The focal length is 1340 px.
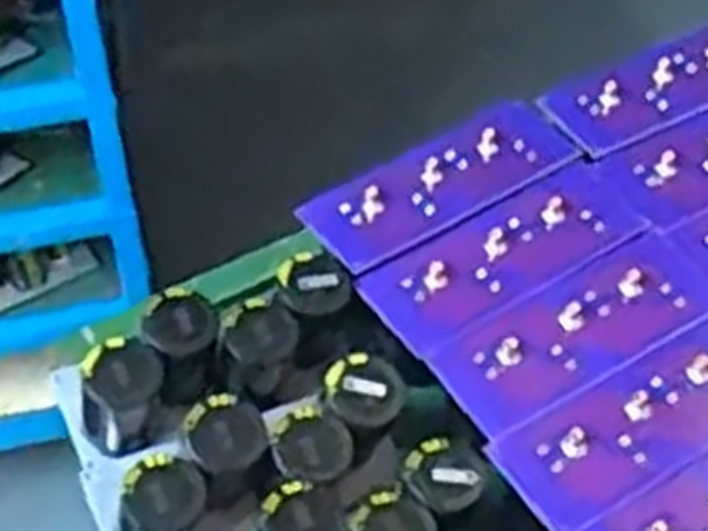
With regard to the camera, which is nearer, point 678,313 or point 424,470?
point 424,470

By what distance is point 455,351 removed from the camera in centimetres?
60.0

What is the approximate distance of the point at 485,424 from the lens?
0.576 metres

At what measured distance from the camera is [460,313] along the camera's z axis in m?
0.615

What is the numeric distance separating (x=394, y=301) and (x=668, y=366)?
128 mm

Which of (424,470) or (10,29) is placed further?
(10,29)

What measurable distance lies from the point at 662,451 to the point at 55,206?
0.614 m

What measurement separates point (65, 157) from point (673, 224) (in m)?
0.570

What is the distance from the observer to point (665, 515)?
0.543 metres

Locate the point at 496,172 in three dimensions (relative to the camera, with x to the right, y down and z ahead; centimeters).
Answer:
(7.2, -4.6, 67.0)

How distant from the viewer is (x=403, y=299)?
24.41 inches

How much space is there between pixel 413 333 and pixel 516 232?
79 millimetres

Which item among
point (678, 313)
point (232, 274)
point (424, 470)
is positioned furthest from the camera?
point (232, 274)

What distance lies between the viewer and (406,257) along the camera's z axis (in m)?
0.633

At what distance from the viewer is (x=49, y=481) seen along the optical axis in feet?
4.045

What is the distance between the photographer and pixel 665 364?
594mm

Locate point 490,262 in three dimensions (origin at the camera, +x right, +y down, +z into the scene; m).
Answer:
(0.065, -0.001, 0.634)

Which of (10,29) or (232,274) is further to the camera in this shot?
(10,29)

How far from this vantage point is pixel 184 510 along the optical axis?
53.9 centimetres

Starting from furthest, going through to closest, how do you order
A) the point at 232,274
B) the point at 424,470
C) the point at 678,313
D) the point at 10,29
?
the point at 10,29 → the point at 232,274 → the point at 678,313 → the point at 424,470

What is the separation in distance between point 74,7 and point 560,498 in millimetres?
522

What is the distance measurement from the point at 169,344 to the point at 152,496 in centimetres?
7.9

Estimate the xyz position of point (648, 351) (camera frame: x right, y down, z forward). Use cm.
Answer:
(13.3, 3.9, 59.7)
